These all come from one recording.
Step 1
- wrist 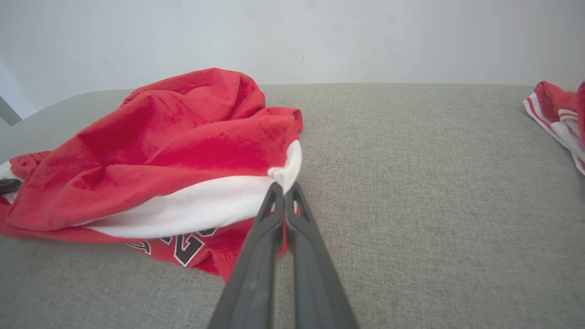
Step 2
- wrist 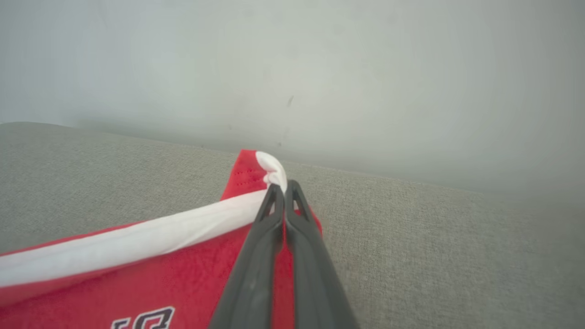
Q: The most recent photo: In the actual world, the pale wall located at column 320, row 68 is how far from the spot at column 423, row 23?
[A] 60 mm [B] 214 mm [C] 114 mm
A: C
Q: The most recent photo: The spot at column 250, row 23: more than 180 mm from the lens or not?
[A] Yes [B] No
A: A
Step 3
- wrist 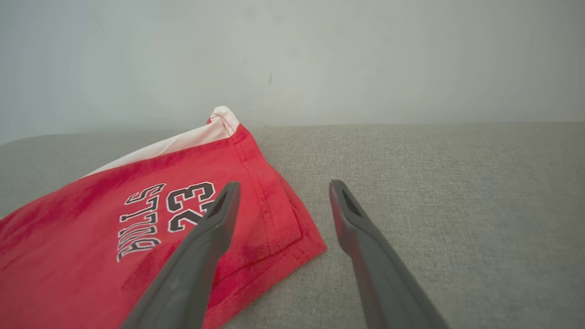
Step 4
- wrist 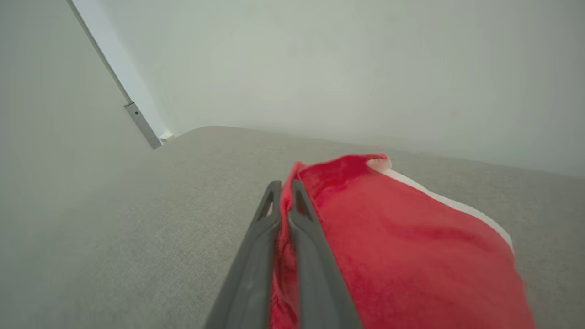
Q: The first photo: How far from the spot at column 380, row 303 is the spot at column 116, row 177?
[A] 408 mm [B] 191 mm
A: B
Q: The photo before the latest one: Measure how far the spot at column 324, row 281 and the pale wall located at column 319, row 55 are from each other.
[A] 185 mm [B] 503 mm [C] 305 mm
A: C
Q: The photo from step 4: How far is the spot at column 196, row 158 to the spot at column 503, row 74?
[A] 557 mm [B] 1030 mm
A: A
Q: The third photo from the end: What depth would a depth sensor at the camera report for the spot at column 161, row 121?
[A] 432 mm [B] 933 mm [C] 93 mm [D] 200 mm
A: A
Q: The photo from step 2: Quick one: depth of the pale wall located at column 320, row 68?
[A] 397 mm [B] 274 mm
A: B
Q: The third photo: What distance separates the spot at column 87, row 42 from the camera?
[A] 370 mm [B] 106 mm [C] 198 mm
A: A
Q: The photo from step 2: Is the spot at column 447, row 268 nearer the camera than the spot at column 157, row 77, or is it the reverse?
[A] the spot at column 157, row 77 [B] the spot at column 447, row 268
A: B
